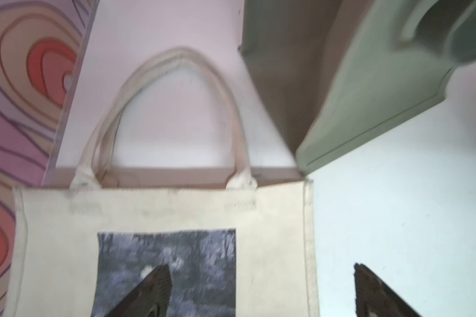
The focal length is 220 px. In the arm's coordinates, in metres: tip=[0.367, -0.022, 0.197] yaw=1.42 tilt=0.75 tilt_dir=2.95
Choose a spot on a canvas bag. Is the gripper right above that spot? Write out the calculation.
Canvas bag: at (263, 217)
Spot straight below the gripper: (255, 243)
Error right in the image ≈ 0.010 m
Error up in the image ≈ 0.028 m
Image right, in the arm's axes = (cos(yaw), sin(yaw)) = (cos(1.42), sin(1.42)) = (0.150, 0.989)
Image up, in the arm's axes = (-sin(yaw), cos(yaw)) = (-0.989, 0.150)
Move = error right · image right + error up · image up = 0.010 · (0.150, 0.989) + 0.028 · (-0.989, 0.150) = (-0.026, 0.014) m
New position = tip + move = (0.367, -0.022) + (-0.026, 0.014) = (0.341, -0.008) m
Length of the move = √((-0.026)² + 0.014²) = 0.030 m
Lined up (within 0.02 m)? 0.030 ≥ 0.02, so no
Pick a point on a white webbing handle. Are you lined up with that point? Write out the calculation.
White webbing handle: at (169, 61)
Spot straight below the gripper: (255, 243)
Error right in the image ≈ -0.132 m
Error up in the image ≈ 0.248 m
Image right, in the arm's axes = (cos(yaw), sin(yaw)) = (cos(1.42), sin(1.42)) = (0.150, 0.989)
Image up, in the arm's axes = (-sin(yaw), cos(yaw)) = (-0.989, 0.150)
Move = error right · image right + error up · image up = -0.132 · (0.150, 0.989) + 0.248 · (-0.989, 0.150) = (-0.265, -0.093) m
New position = tip + move = (0.367, -0.022) + (-0.265, -0.093) = (0.102, -0.115) m
Length of the move = √((-0.265)² + (-0.093)²) = 0.281 m
Lined up (within 0.02 m)? 0.281 ≥ 0.02, so no
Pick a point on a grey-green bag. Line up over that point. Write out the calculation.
Grey-green bag: at (354, 70)
Spot straight below the gripper: (255, 243)
Error right in the image ≈ 0.072 m
Error up in the image ≈ 0.121 m
Image right, in the arm's axes = (cos(yaw), sin(yaw)) = (cos(1.42), sin(1.42)) = (0.150, 0.989)
Image up, in the arm's axes = (-sin(yaw), cos(yaw)) = (-0.989, 0.150)
Move = error right · image right + error up · image up = 0.072 · (0.150, 0.989) + 0.121 · (-0.989, 0.150) = (-0.109, 0.089) m
New position = tip + move = (0.367, -0.022) + (-0.109, 0.089) = (0.258, 0.067) m
Length of the move = √((-0.109)² + 0.089²) = 0.141 m
Lined up before the move (within 0.02 m)? 0.141 ≥ 0.02, so no
